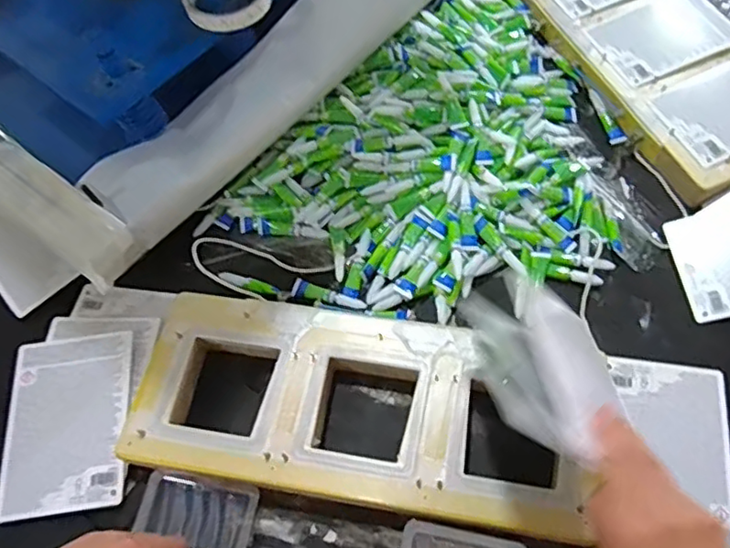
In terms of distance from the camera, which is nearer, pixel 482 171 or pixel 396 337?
pixel 396 337

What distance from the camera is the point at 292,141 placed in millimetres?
709

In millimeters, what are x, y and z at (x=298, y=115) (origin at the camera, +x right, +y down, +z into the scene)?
(-76, -182, 698)

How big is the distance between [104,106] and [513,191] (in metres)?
0.427

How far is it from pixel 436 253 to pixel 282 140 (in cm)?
23.4

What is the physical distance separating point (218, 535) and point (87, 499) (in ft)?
0.418

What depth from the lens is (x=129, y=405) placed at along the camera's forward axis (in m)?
0.582

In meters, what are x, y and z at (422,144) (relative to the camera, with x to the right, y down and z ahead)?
(0.066, -0.146, 0.668)

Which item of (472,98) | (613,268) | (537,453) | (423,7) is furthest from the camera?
(423,7)

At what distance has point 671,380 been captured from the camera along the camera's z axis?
55.3 cm

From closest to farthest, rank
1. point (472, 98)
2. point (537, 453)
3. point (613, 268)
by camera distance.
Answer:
point (537, 453)
point (613, 268)
point (472, 98)

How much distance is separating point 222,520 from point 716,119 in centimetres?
66.1

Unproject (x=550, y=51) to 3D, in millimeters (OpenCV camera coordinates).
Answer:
(242, -289, 760)

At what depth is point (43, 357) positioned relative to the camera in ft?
2.062

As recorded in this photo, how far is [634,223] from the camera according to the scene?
638 mm

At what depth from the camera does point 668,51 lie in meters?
0.697

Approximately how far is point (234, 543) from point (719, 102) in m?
0.684

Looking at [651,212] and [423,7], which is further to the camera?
[423,7]

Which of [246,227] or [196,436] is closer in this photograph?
[196,436]

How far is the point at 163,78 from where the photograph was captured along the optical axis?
631 millimetres

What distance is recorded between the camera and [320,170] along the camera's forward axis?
0.698 meters

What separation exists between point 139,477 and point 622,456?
43.4 centimetres

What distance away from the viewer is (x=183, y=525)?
542 millimetres
